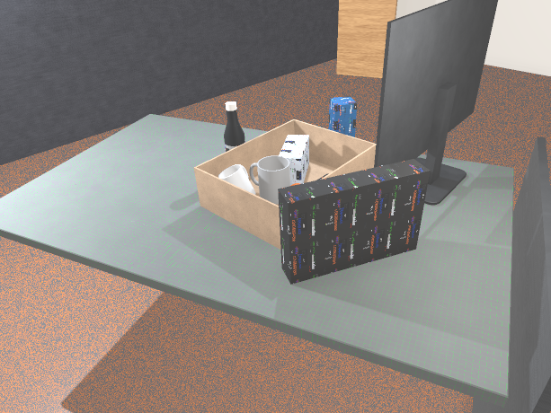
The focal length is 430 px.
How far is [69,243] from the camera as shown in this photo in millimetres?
1067

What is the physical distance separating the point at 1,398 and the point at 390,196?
1397mm

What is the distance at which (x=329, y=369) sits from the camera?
4.688 feet

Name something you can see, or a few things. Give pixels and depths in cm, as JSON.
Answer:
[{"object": "box", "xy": [351, 219], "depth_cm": 87.2}, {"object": "mug", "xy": [271, 177], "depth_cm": 112.1}, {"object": "monitor", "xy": [427, 85], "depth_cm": 101.6}]

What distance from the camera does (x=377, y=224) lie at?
0.906 meters

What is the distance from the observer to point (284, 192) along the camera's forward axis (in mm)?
829

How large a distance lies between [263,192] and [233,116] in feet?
0.757

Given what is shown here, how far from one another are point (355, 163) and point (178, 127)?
2.625 ft

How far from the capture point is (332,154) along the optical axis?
1.305 metres

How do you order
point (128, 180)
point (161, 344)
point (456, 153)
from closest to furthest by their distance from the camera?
point (128, 180)
point (161, 344)
point (456, 153)

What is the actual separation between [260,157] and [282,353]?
0.689 metres

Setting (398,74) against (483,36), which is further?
(483,36)

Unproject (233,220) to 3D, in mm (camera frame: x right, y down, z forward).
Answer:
(-108, 36, 1099)

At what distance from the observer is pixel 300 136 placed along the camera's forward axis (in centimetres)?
129.0

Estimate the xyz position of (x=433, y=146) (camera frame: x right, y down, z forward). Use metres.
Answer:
(0.419, -0.158, 1.143)

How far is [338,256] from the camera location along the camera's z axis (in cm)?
91.6

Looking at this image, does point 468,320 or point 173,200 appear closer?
point 468,320

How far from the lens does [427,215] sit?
3.599 feet
